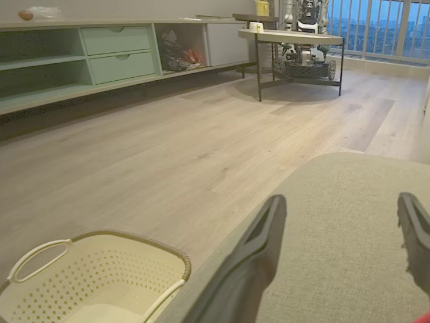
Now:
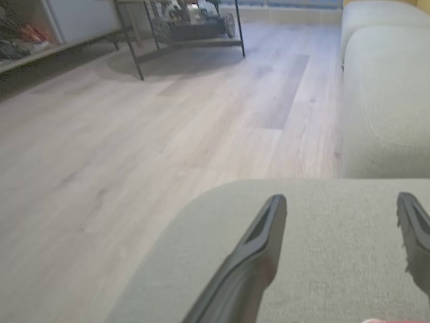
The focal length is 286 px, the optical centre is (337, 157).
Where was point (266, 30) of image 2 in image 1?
[361, 77]
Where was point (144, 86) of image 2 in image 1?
[261, 105]
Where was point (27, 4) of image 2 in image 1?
[192, 35]
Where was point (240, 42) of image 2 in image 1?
[338, 84]
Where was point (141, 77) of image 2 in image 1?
[260, 99]
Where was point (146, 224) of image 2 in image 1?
[253, 195]
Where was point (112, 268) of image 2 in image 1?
[226, 218]
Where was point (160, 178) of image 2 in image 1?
[267, 168]
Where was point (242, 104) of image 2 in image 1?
[334, 128]
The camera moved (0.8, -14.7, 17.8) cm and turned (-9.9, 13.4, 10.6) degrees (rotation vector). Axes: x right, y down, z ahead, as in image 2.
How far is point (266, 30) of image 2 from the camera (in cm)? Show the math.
Match in image 1: (361, 77)
Lens distortion: small
Corrected for the turn = (361, 77) rotated by (9.9, -13.4, -10.6) degrees = (272, 22)
Disparity in y = 22 − 30 = -8 px, too small to triangulate
Depth ≈ 262.6 cm
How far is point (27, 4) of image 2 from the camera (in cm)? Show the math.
Match in image 1: (192, 35)
Lens distortion: too large to triangulate
Depth ≈ 147.1 cm
